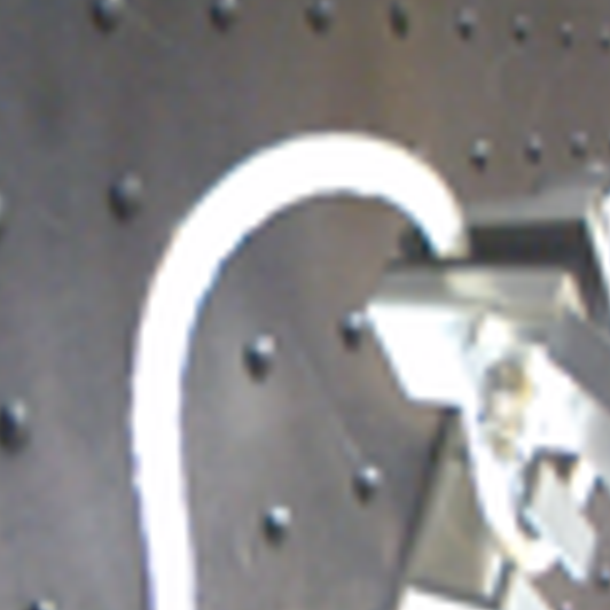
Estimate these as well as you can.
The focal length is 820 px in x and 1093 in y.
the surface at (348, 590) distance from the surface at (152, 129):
79mm
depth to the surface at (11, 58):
119mm
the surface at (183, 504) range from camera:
137mm
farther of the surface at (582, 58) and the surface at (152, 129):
the surface at (582, 58)
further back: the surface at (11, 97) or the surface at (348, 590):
the surface at (348, 590)
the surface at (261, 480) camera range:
148mm
